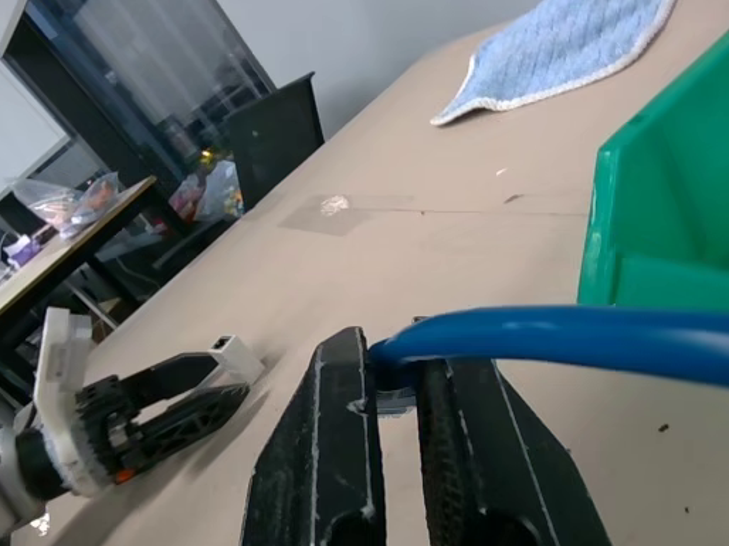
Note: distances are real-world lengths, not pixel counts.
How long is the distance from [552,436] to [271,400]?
11.38 inches

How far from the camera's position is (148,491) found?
33.9 centimetres

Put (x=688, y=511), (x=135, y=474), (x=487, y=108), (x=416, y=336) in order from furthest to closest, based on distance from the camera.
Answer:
(x=487, y=108), (x=135, y=474), (x=688, y=511), (x=416, y=336)

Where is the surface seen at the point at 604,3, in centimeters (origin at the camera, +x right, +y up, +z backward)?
(20.7, 23.2, -49.1)

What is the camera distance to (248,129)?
1156 millimetres

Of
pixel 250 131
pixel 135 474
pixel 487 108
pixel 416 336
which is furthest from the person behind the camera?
pixel 250 131

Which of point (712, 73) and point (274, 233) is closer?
point (712, 73)

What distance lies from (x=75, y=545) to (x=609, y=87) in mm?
480

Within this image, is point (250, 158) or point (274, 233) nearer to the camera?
point (274, 233)

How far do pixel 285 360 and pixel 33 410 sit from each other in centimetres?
16.2

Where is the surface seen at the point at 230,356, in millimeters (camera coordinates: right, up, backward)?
(-87, -54, -356)

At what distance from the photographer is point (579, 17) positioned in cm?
49.6

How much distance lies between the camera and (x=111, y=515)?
0.34 meters

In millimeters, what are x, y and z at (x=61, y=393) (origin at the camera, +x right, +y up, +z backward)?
(-176, -70, -314)

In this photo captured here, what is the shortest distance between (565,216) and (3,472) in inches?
14.05

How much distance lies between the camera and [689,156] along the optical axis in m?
0.20

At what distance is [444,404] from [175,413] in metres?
0.30

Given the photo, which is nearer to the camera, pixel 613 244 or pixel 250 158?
pixel 613 244

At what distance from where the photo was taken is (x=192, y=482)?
319mm

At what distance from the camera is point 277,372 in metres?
0.36

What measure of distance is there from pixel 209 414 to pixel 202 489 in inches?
1.82

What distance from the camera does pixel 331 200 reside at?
1.910 ft

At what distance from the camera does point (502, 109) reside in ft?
1.66
